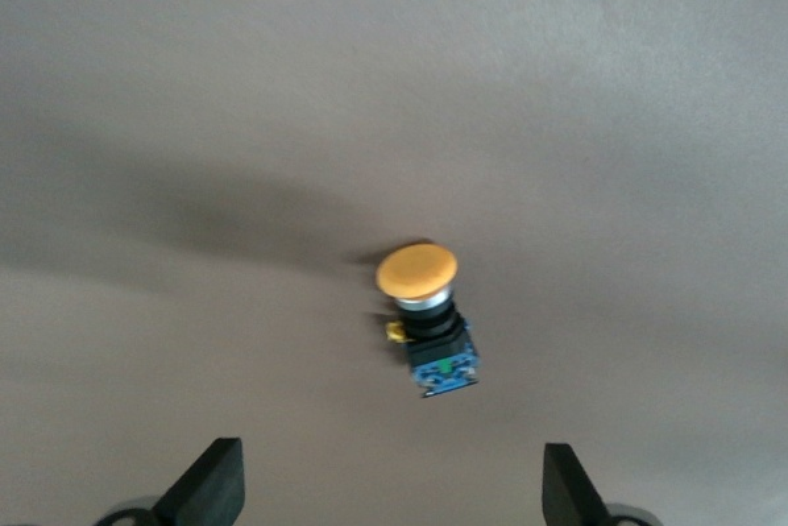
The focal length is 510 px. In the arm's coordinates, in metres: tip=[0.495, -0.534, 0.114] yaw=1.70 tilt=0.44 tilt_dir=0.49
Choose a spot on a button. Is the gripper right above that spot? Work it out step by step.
Button: pixel (424, 319)
Spot straight below the gripper: (366, 288)
Offset right in the picture: about 0.026 m
Offset up in the picture: about -0.006 m
Picture right, in the arm's axes = (cos(yaw), sin(yaw)) = (cos(1.70), sin(1.70)) = (-0.129, 0.992)
Picture up, in the arm's axes = (-sin(yaw), cos(yaw)) = (-0.992, -0.129)
Move = offset right * picture right + offset up * picture up = 0.026 * (-0.129, 0.992) + (-0.006) * (-0.992, -0.129) = (0.003, 0.027) m
New position = tip + move = (0.495, -0.534) + (0.003, 0.027) = (0.498, -0.507) m
Length of the move = sqrt(0.003^2 + 0.027^2) = 0.027 m
Lined up (within 0.02 m)? 0.027 >= 0.02, so no
